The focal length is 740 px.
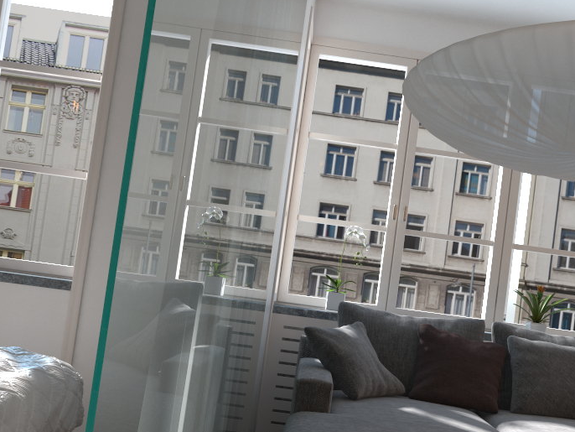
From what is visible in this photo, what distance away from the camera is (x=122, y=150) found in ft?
12.5

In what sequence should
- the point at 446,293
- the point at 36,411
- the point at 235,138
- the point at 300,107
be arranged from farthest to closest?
the point at 446,293, the point at 300,107, the point at 36,411, the point at 235,138

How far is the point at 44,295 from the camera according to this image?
12.3ft

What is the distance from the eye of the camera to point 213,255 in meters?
1.62

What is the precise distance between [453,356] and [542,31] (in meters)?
2.30

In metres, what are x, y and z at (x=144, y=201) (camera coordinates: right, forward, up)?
(-0.18, 0.95, 0.02)

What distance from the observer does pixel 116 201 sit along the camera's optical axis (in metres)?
3.77

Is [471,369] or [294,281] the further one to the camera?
[294,281]

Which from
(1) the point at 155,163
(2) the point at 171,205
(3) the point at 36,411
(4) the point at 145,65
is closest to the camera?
(4) the point at 145,65

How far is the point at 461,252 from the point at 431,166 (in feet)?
24.3

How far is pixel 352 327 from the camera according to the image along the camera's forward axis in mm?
3813

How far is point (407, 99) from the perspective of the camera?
2.42 metres

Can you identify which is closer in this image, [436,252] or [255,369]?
[255,369]

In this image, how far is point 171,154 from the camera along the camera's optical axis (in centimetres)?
107

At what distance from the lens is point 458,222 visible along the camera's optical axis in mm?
57976

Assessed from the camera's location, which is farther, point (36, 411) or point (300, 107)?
point (300, 107)

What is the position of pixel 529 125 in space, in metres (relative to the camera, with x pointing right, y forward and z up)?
(0.69, 2.08, 0.26)

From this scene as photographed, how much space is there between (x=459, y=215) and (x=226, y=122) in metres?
58.1

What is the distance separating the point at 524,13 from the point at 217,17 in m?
3.73

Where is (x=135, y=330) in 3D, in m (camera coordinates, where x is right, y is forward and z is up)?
(-0.20, 0.98, -0.15)

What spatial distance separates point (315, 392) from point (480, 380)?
1092 millimetres

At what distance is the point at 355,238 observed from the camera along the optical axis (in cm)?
6102

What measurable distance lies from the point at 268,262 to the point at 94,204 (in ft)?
3.10
